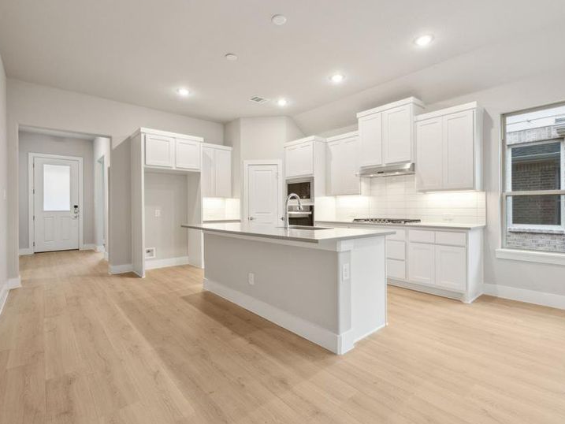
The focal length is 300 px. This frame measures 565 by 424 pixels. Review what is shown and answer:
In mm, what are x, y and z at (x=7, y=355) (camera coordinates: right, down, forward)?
(-2179, 1142, 2391)

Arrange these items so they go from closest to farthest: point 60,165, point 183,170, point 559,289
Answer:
point 559,289
point 183,170
point 60,165

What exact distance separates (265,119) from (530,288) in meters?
5.19

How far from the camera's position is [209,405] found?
5.72ft

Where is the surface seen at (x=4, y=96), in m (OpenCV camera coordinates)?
(-3.86, -1.60, 4.18)

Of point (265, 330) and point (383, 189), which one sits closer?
point (265, 330)

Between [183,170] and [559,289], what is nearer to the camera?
[559,289]

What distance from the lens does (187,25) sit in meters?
3.11

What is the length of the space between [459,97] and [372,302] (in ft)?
10.9

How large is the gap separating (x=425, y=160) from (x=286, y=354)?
10.7 ft

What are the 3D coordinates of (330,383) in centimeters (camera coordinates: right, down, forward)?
(32, 111, 193)

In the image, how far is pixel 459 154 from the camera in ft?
12.6

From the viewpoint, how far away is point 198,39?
11.1 ft

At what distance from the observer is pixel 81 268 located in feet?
19.0

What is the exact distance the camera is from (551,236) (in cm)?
356

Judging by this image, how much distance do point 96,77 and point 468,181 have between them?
5373 millimetres

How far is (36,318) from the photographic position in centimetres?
320

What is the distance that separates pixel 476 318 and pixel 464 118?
96.4 inches

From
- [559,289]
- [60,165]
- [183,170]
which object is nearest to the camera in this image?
[559,289]

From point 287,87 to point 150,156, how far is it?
257 centimetres

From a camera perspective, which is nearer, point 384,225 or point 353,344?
point 353,344

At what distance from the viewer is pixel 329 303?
2405 mm

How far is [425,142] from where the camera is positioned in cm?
415
